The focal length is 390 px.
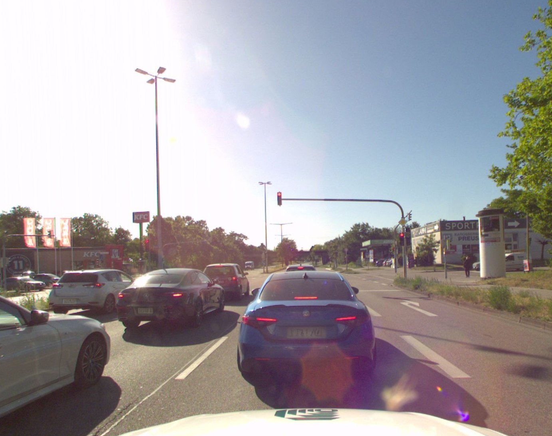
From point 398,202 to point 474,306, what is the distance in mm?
13347

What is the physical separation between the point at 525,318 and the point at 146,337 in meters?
8.98

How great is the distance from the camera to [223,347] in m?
6.96

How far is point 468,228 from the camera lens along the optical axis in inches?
2098

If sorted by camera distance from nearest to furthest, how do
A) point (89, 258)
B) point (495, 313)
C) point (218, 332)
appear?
point (218, 332) → point (495, 313) → point (89, 258)

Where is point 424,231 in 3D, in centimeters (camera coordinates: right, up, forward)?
(2406, -213, 6069)

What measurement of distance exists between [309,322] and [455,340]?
4.10 meters

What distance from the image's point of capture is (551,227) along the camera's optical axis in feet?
50.4

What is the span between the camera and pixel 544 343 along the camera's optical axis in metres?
6.64

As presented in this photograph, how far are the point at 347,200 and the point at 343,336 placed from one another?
20.8 meters

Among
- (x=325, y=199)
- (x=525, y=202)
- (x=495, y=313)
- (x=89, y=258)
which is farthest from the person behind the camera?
(x=89, y=258)

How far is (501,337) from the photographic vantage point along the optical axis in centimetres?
720

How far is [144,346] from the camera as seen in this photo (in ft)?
23.5

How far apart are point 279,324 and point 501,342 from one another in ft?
15.9

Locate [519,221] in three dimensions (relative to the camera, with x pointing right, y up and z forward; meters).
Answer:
(34.49, -0.57, 52.74)

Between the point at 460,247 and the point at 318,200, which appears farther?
the point at 460,247

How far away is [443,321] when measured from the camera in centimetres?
946

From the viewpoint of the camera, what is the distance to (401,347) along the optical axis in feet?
21.7

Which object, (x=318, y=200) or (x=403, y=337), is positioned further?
(x=318, y=200)

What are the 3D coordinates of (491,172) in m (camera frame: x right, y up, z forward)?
(14.19, 2.92, 24.96)

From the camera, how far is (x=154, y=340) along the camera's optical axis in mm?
7929

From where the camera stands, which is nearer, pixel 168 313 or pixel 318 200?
pixel 168 313

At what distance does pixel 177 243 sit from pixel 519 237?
56611mm
